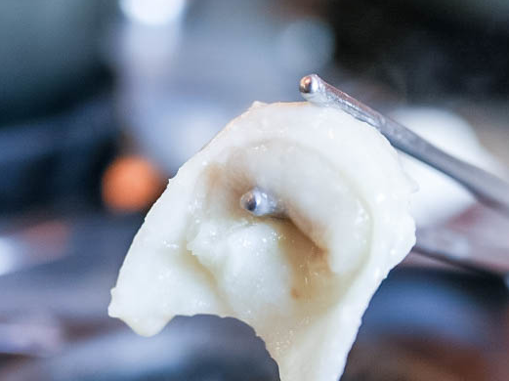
What does the translucent dumpling wrapper measure across (inches)?
I'd say 2.2 in.

what is distance of the translucent dumpling wrapper to the camera
Give it in inches.
Roughly 8.0 in.

